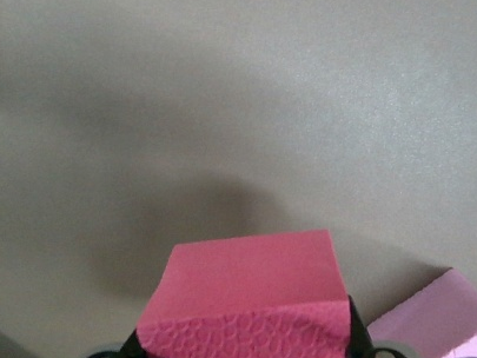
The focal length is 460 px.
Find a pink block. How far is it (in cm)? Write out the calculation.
Position in the image: (244, 324)
Edges: (137, 329), (349, 329)
Apparent size = 349 - 137 = 212 px
True size ≈ 5.8 cm
Distance = focal length × true size / apparent size = 460 × 5.8 / 212 = 12.6 cm
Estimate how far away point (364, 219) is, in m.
0.25
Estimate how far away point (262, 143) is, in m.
0.24
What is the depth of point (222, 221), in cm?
24.4
